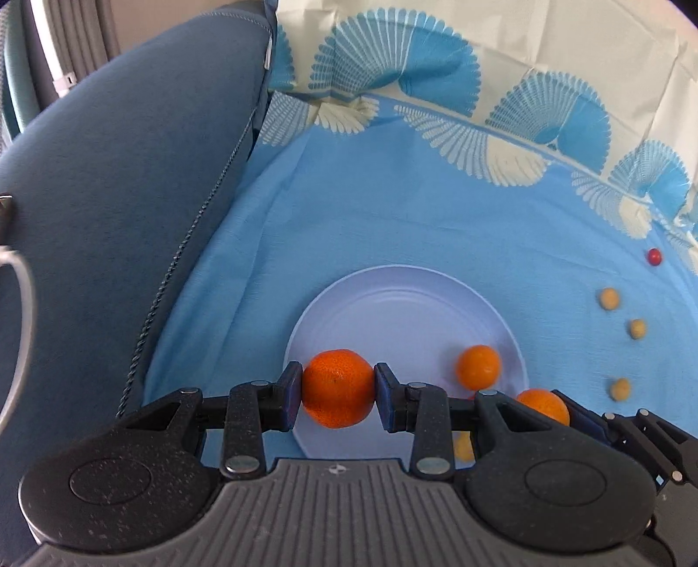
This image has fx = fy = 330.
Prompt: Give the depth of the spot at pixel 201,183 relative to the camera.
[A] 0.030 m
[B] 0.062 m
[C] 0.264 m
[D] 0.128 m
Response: [C] 0.264 m

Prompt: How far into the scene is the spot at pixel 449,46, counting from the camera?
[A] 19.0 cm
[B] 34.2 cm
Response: [B] 34.2 cm

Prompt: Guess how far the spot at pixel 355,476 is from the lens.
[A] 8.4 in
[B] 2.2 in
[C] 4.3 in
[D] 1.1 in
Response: [B] 2.2 in

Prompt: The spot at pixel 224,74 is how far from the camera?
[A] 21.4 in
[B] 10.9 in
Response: [B] 10.9 in

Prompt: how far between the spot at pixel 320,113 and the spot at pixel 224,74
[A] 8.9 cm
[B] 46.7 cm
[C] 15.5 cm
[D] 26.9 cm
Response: [C] 15.5 cm

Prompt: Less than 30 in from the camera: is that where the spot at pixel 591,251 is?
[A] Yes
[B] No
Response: [A] Yes

